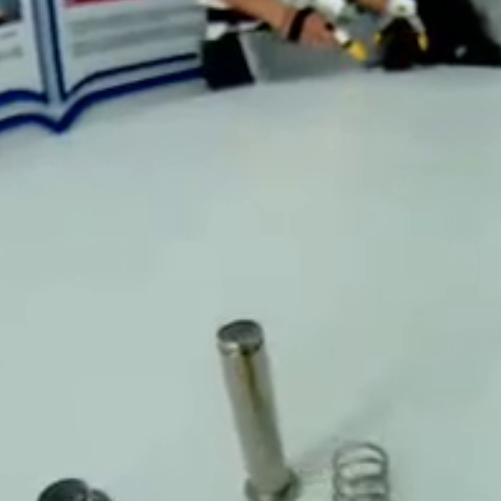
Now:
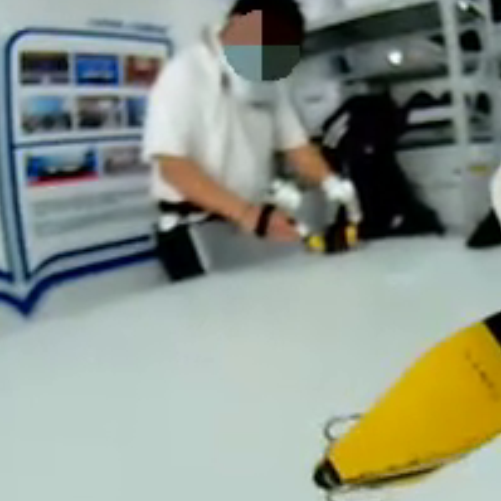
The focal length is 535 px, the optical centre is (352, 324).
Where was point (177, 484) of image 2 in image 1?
[211, 282]
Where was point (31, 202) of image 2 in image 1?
[69, 22]
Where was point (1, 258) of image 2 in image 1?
[35, 79]
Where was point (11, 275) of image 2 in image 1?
[46, 96]
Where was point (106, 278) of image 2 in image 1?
[149, 94]
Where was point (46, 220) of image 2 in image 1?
[85, 39]
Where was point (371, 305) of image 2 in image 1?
[443, 115]
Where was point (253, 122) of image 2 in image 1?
out of view
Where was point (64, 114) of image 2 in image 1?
out of view
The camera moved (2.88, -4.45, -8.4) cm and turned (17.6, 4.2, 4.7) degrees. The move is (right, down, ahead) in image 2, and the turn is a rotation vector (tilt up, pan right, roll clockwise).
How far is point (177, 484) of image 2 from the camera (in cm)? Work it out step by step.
In image 1: (211, 282)
Lens distortion: too large to triangulate
Depth ≈ 36.2 cm
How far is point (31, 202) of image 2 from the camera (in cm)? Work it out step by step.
In image 1: (69, 22)
Lens distortion: too large to triangulate
Depth ≈ 195.6 cm
